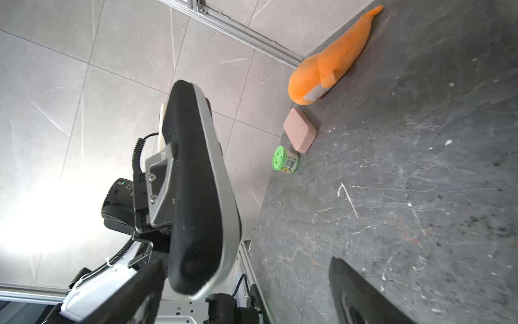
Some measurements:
If pixel rows were numbered from the bottom of the photo upward, which of the orange plush whale or the green-lidded jar would sit on a lower-numbered row? Answer: the green-lidded jar
If the picture were mirrored top-to-bottom, would the green-lidded jar then sit nearer the top edge than the orange plush whale? Answer: yes
